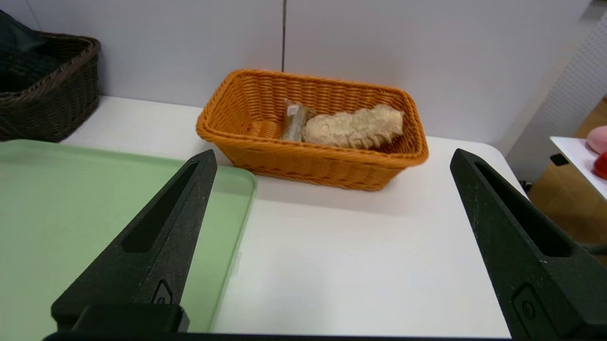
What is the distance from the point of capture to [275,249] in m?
0.36

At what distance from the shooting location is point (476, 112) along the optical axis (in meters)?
0.53

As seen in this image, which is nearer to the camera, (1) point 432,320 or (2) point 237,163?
(1) point 432,320

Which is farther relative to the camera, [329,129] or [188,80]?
[188,80]

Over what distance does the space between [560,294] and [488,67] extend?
502 millimetres

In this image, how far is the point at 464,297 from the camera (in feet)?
1.11

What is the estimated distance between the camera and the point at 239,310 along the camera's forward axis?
308 mm

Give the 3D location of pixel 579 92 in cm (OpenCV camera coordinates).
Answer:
(109.2, -32.8, 122.4)

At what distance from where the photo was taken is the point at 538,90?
0.50 meters

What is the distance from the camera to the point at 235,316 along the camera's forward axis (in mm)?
303

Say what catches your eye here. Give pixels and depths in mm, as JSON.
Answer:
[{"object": "orange basket", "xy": [313, 161], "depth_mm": 396}]

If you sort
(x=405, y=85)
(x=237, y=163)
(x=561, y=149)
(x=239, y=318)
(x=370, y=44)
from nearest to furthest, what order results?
(x=239, y=318) → (x=237, y=163) → (x=370, y=44) → (x=405, y=85) → (x=561, y=149)

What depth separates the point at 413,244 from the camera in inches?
15.28

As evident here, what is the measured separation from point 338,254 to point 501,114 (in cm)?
39.0

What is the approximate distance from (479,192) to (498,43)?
17.86 inches

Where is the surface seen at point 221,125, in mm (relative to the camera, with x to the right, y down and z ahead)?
(-120, -68, 436)

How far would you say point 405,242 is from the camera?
388 millimetres

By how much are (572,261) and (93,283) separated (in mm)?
113
